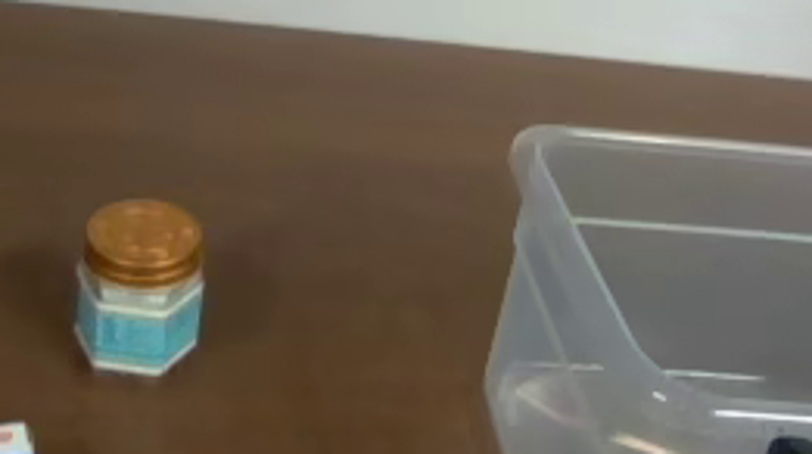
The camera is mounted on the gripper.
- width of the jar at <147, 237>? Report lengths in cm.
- About 4.1 cm.
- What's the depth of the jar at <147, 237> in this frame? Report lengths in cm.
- About 33.8 cm.
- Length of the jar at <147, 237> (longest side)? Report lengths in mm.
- About 59 mm.
